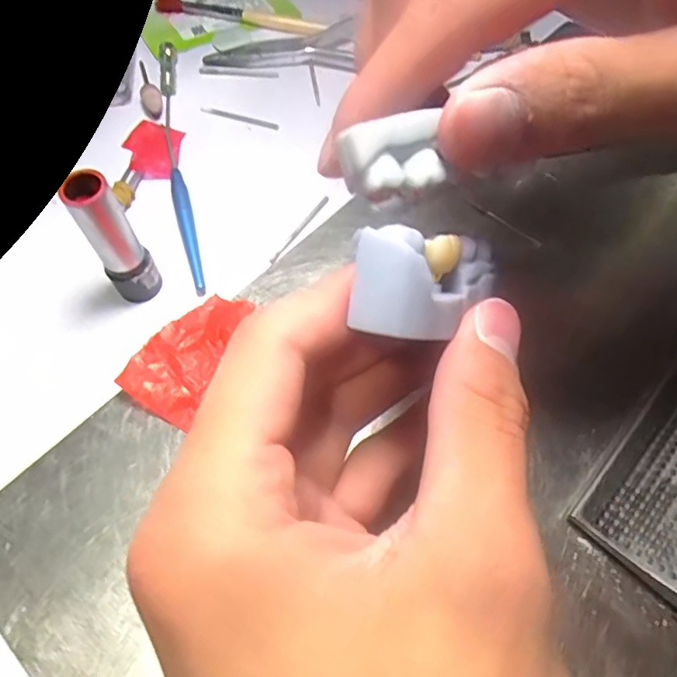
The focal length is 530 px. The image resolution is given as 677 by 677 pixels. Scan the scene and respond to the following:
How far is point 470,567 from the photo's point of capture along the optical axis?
0.291ft

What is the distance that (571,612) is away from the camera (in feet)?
0.550

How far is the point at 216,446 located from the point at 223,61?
10.47 inches

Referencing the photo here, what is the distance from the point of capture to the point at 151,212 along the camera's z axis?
0.814 feet

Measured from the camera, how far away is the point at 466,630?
0.084 meters

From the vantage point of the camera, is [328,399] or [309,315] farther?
[328,399]

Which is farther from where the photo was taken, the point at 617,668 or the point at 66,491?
the point at 66,491

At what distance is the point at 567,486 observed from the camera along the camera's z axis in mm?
187

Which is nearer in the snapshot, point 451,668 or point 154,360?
point 451,668

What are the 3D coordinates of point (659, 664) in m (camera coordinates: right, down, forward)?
(0.098, 0.099, 0.162)

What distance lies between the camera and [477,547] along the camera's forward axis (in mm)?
91

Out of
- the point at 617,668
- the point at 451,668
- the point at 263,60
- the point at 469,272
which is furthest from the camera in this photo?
the point at 263,60

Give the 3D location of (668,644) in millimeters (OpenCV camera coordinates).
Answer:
(102, 95, 164)

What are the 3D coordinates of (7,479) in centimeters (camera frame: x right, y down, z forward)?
(-11.8, 5.0, 18.9)

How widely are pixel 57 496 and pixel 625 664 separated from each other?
193mm

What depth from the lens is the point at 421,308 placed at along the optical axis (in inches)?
4.70

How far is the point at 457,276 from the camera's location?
132 mm

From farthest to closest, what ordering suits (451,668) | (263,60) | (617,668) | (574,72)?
1. (263,60)
2. (617,668)
3. (574,72)
4. (451,668)

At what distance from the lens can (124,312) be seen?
8.81 inches

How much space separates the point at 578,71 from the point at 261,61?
23.0 cm

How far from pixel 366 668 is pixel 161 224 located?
0.687ft

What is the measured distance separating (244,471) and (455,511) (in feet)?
0.127
